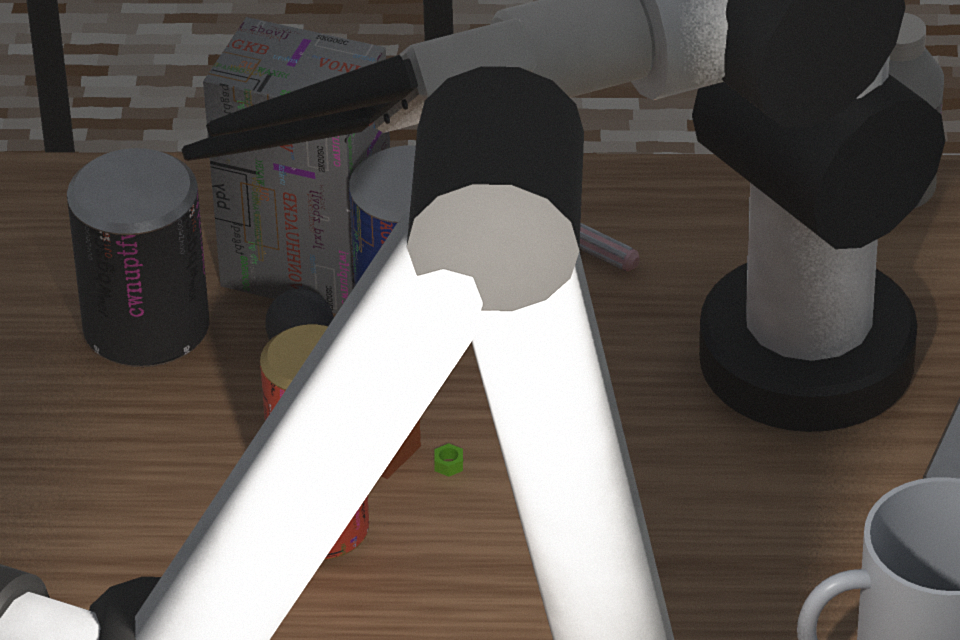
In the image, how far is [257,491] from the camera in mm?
1647

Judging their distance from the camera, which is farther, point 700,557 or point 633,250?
point 633,250

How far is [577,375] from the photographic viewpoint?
66.13 inches

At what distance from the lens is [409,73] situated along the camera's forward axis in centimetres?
184.3

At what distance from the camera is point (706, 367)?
225.2cm

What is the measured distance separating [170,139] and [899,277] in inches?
61.19

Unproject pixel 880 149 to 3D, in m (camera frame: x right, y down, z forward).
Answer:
(0.215, -0.091, 2.115)

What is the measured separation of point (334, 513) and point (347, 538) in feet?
1.662

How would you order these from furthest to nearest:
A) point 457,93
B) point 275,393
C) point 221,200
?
point 221,200 > point 275,393 > point 457,93

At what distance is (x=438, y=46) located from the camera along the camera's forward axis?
6.066 ft

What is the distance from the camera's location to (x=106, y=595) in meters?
1.702

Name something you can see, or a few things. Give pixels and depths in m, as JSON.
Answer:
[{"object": "can", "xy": [139, 257], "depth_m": 2.222}]

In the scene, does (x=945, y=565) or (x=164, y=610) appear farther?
(x=945, y=565)

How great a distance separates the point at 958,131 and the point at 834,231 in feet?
5.443

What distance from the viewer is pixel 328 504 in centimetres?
164.7

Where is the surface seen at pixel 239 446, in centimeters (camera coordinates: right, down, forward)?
(-13.6, 7.2, 223.3)

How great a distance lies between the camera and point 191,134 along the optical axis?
378.2cm

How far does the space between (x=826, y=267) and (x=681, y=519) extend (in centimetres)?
16.1
